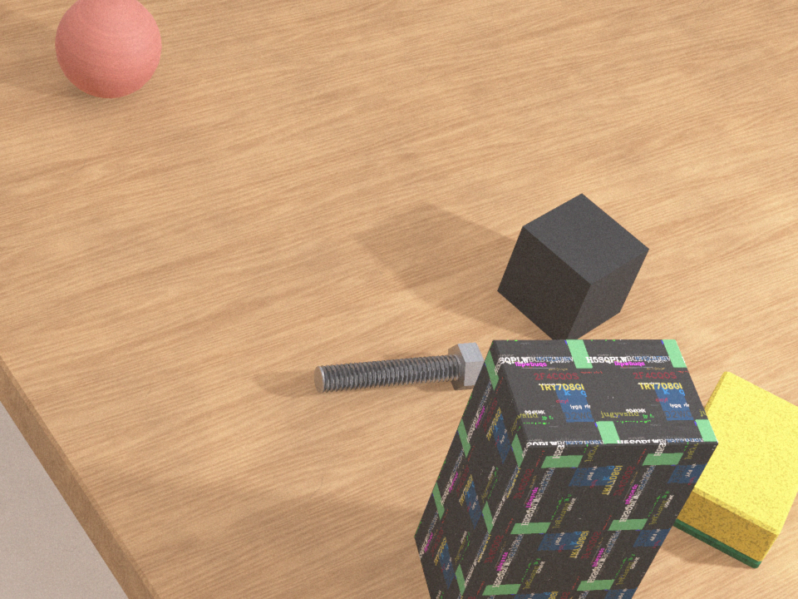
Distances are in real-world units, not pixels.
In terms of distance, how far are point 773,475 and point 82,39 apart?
0.49 meters

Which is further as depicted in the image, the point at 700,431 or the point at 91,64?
the point at 91,64

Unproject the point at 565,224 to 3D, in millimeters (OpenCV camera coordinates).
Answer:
(101, -46, 1104)

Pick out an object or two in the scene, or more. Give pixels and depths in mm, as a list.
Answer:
- sponge (745,472): 1026 mm
- box (564,471): 851 mm

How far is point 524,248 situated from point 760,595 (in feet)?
0.81

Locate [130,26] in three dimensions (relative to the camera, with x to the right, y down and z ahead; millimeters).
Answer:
(-166, -169, 1130)

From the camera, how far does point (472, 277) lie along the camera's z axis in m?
1.14

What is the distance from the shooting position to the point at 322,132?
47.20 inches

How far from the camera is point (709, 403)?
1.06 metres

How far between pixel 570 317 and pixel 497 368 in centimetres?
23.6

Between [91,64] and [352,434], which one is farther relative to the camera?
[91,64]

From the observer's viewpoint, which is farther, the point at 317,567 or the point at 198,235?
the point at 198,235

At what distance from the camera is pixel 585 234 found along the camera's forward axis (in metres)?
1.10

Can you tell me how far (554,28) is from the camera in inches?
52.88

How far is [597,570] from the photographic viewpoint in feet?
3.02

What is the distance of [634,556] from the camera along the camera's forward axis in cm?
91.9

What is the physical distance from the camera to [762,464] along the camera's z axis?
1033mm

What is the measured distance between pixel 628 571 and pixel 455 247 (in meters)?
0.29
